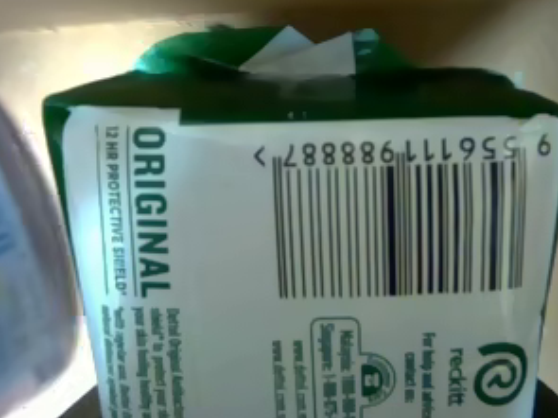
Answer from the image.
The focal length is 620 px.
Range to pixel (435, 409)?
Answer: 63 mm or so.
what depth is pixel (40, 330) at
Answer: Looks like 138 mm.
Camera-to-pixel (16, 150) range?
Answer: Its depth is about 147 mm.
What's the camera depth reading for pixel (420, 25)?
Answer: I'd say 131 mm.
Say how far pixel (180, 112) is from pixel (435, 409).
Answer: That's roughly 39 mm.
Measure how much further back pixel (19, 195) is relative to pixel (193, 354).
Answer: 80 mm farther.
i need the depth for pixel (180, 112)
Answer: Somewhere near 56 mm.
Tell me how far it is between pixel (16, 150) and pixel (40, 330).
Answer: About 42 mm apart.
